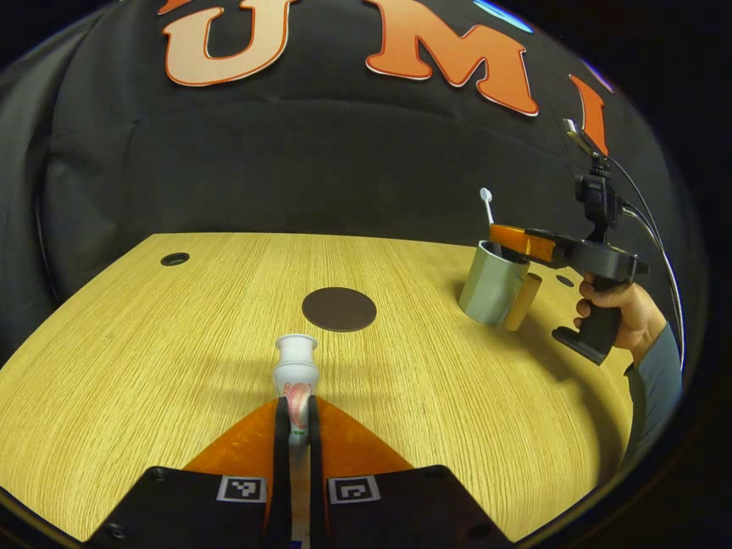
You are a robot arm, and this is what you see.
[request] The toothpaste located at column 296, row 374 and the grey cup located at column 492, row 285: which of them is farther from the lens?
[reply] the grey cup
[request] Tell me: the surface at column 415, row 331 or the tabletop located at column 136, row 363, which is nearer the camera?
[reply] the tabletop located at column 136, row 363
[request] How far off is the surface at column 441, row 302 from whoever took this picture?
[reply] about 422 mm
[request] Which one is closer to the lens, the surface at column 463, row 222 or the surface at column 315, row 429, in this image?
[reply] the surface at column 315, row 429
